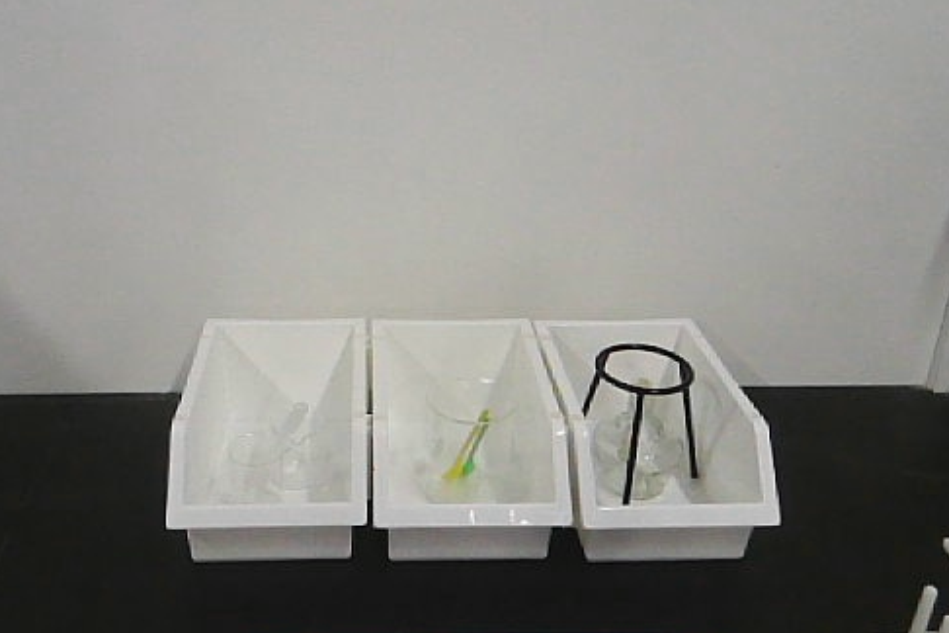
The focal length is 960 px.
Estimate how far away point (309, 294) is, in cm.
98.0
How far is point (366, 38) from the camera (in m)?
0.88
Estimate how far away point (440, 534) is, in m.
0.76
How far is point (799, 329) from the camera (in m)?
1.01
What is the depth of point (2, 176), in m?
0.93
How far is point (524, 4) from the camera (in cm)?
86.9
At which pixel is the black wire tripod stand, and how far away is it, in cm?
(602, 378), 92.9 cm
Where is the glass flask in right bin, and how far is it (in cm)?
(662, 477), 87.1 cm
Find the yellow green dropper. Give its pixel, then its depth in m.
(463, 467), 0.860 m
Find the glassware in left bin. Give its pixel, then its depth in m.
(278, 465), 0.880 m
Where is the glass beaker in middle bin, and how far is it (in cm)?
(465, 424), 94.3 cm
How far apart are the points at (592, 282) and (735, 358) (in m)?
0.19
